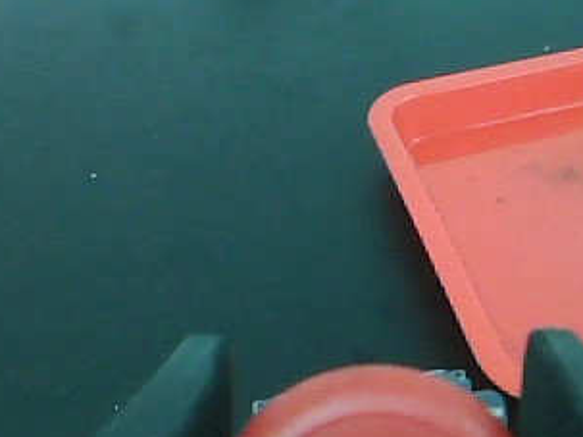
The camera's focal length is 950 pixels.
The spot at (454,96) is 3 centimeters above the table.
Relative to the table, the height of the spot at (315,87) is 0 centimeters.
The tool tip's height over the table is 27 centimeters.
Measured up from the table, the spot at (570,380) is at 29 centimeters.
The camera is 37 centimeters above the table.
